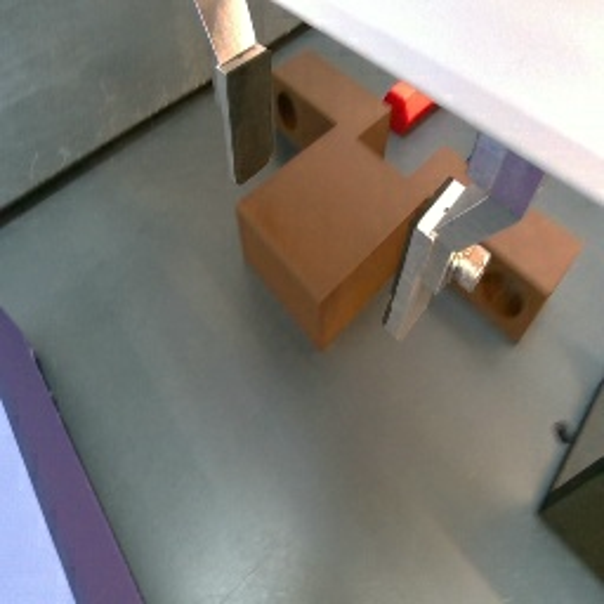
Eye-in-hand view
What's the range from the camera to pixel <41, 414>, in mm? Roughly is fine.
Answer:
about 133 mm
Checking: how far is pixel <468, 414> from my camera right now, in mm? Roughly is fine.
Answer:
about 157 mm
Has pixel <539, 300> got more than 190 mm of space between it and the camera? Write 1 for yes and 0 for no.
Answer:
0
